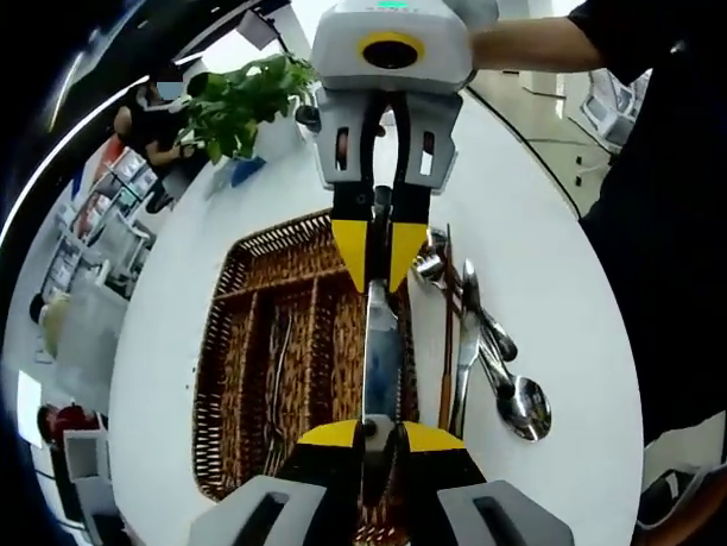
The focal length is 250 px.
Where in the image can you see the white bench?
[168, 337]

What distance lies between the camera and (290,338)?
27.4 cm

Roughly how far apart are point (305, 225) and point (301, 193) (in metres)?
0.160

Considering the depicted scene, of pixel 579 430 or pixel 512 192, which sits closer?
pixel 579 430

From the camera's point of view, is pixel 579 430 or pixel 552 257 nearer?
pixel 579 430

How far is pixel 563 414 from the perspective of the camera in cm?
14.5

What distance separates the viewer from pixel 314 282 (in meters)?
0.252

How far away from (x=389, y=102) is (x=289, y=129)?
0.548 m

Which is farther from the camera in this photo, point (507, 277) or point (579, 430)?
point (507, 277)

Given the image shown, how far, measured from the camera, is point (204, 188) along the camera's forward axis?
75.8cm

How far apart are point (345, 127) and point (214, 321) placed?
0.287m

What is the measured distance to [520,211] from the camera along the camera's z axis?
0.276 meters

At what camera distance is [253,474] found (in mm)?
178

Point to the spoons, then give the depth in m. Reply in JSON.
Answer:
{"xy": [518, 402], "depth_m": 0.159}

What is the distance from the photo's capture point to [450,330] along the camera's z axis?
0.740ft

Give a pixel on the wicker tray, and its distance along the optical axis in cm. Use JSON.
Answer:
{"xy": [232, 349], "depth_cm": 29.4}

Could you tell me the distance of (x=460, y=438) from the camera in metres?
0.170

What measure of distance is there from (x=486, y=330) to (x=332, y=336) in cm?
15.5

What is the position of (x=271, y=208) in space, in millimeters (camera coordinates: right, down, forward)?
(-182, -129, 462)

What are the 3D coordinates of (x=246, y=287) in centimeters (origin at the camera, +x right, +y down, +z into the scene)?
(-17.5, 1.8, 34.7)
